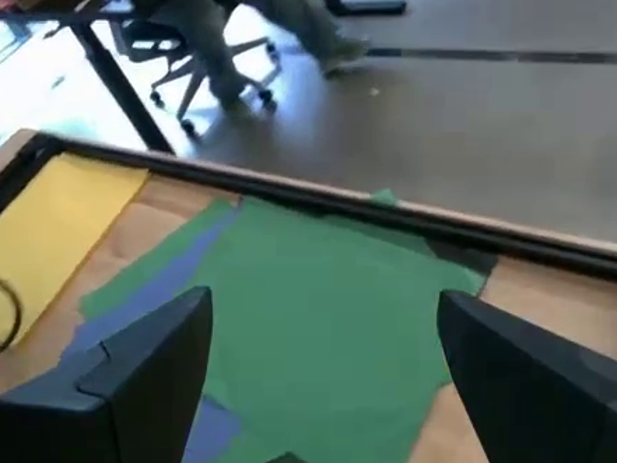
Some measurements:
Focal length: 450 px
(1) How far is the surface at (568, 188) from where the picture was taken? Measure in feet. Answer in a sentence.
Solution: The camera sees the surface at (568, 188) at a depth of 4.9 ft.
(2) Compute the depth of the surface at (442, 31) in camera coordinates. Measure in feet. Answer in a sentence.
Solution: The z-distance from the camera to the surface at (442, 31) is 7.1 ft.
(3) What's the distance from my viewpoint to the surface at (579, 39)? Measure in feet. Answer in a sentence.
Solution: In camera coordinates, the surface at (579, 39) has a depth of 6.2 ft.
(4) What distance is the surface at (265, 102) from the camera at? Measure in feet. Answer in a sentence.
Solution: The surface at (265, 102) sits 7.1 ft from the camera.
(5) Could you work out the distance between the surface at (501, 397) and the surface at (579, 39)? Measure in feet. Answer in a sentence.
Solution: From the surface at (501, 397) to the surface at (579, 39) it is 7.4 ft.
(6) Determine whether the surface at (154, 396) is located at a distance greater than 0.54 ft from the camera. Yes or no?
Solution: no
(7) What is the distance between the camera and the surface at (501, 397)? Measure in feet. Answer in a sentence.
Solution: The surface at (501, 397) is at a depth of 0.3 ft.
